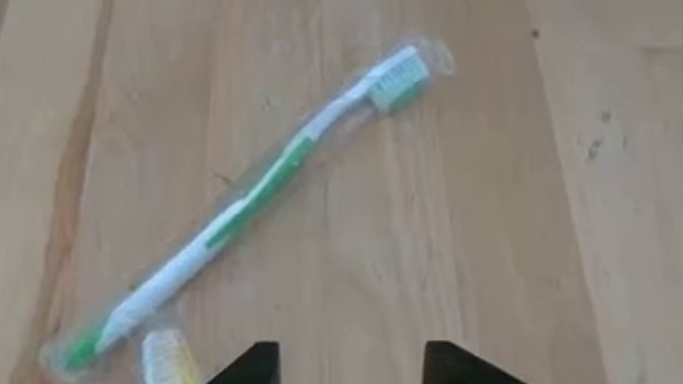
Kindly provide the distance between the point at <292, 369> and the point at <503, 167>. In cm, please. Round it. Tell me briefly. Approximately 12 cm.
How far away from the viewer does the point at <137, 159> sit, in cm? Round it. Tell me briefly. About 24 cm.
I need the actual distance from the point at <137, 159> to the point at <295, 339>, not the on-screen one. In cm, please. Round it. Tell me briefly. Estimated: 9 cm.
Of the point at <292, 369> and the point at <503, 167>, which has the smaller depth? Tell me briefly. It's the point at <292, 369>.
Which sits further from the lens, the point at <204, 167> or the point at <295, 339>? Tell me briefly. The point at <204, 167> sits farther back.
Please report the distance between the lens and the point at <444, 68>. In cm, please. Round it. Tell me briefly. The camera is 28 cm from the point at <444, 68>.
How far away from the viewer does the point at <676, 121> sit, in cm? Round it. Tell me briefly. 28 cm from the camera.
